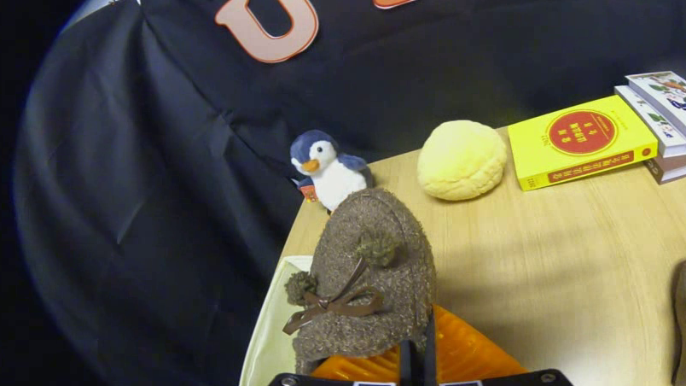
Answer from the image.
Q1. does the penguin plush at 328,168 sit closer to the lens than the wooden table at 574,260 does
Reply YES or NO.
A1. NO

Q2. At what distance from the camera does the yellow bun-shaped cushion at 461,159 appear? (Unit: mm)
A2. 431

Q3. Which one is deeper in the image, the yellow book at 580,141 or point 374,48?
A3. point 374,48

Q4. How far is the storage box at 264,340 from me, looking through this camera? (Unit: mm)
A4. 318

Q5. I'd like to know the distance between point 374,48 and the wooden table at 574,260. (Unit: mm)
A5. 655

